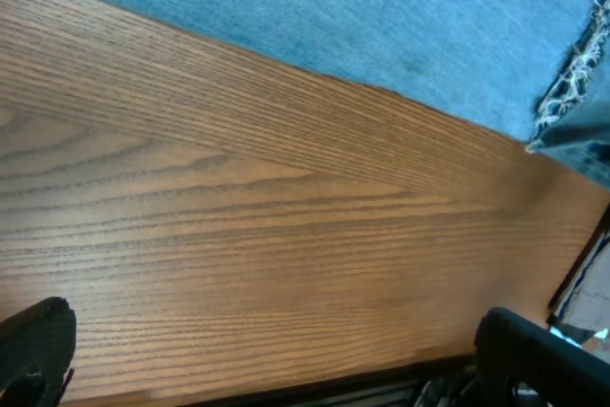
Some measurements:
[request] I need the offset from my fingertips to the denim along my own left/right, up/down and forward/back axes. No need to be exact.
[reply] 12cm right, 4cm up and 25cm forward
